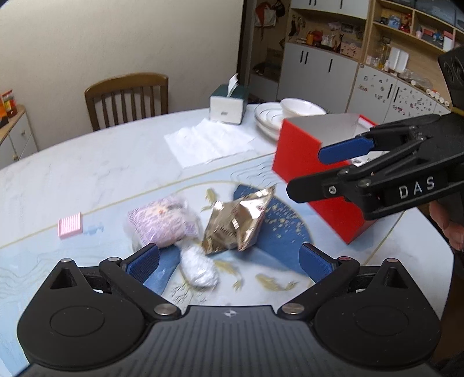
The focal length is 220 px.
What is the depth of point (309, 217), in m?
0.33
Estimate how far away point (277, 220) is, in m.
0.32
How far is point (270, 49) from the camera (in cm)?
233.9
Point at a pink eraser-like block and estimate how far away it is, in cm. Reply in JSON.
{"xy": [70, 225], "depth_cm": 26.2}
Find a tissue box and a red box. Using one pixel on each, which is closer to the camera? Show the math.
Tissue box: at (226, 109), depth ≈ 52.7 cm
Red box: at (303, 135), depth ≈ 31.6 cm
Compare the depths: 31.6 < 52.7
Closer: red box
